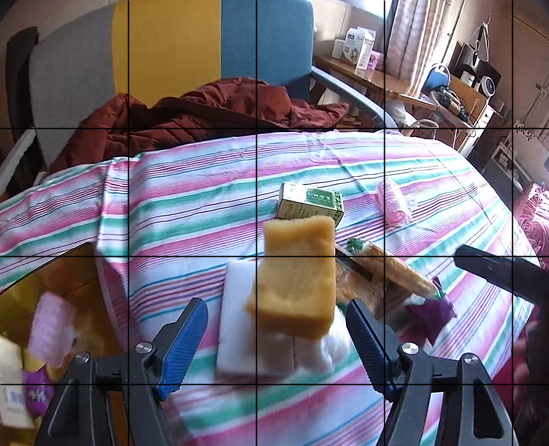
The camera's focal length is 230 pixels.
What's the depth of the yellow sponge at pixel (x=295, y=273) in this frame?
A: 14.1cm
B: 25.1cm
A

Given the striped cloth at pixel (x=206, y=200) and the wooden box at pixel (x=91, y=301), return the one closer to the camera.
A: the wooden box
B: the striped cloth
A

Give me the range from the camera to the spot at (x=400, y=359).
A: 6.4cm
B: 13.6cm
A

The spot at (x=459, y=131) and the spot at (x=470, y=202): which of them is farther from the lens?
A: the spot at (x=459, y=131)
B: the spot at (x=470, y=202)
A

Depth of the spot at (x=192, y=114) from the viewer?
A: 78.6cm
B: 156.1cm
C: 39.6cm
C

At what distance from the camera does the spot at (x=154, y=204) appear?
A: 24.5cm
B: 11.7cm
A

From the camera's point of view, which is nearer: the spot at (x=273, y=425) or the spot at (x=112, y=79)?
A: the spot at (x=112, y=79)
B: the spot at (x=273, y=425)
B

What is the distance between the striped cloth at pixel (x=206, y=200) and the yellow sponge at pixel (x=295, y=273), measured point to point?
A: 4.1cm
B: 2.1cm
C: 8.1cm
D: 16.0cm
D

